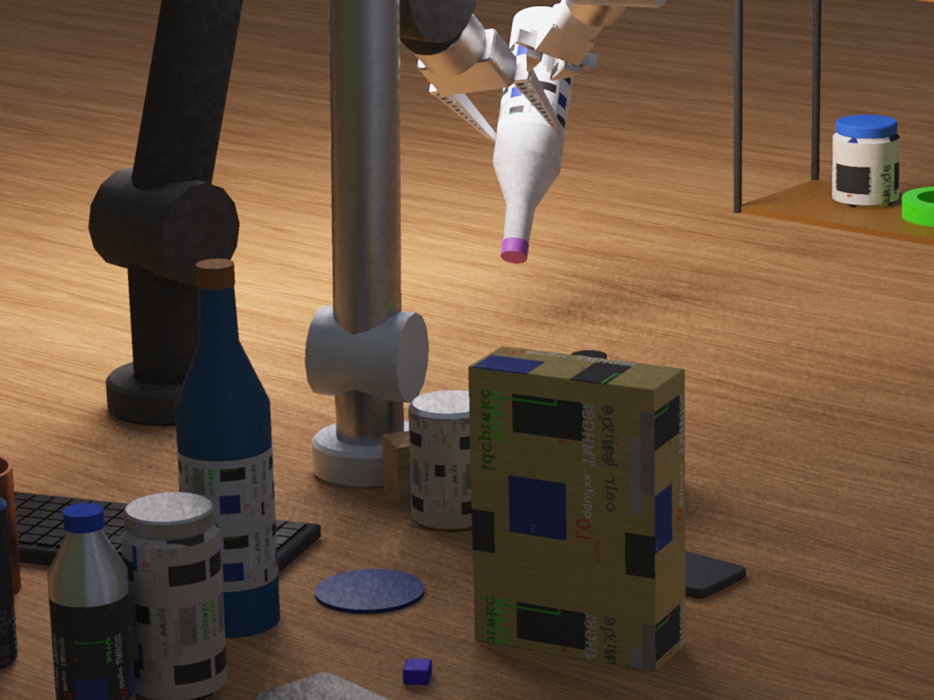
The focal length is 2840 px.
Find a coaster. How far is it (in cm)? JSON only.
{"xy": [370, 591], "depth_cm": 236.0}
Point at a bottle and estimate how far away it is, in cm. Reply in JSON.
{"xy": [230, 454], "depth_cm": 223.7}
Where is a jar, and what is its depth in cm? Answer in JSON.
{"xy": [175, 596], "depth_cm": 212.8}
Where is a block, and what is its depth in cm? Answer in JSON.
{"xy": [417, 671], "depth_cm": 217.9}
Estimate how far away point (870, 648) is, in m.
2.230
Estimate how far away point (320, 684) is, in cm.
216.9
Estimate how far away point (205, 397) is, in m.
2.231
